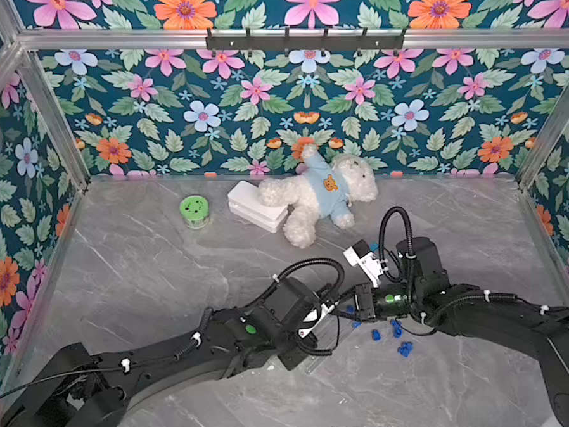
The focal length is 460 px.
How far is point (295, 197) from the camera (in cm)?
108.8
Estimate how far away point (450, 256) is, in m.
1.078
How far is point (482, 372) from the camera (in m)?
0.904
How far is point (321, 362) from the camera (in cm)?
90.6
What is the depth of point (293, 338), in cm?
72.7
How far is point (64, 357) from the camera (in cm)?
46.0
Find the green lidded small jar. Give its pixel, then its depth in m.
(194, 208), 1.098 m
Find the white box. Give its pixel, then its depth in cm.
(246, 201), 111.7 cm
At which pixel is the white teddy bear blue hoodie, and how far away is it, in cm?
(321, 189), 109.3 cm
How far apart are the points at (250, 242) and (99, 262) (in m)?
0.351
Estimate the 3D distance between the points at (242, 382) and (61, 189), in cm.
69.0
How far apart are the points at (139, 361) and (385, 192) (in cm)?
85.6
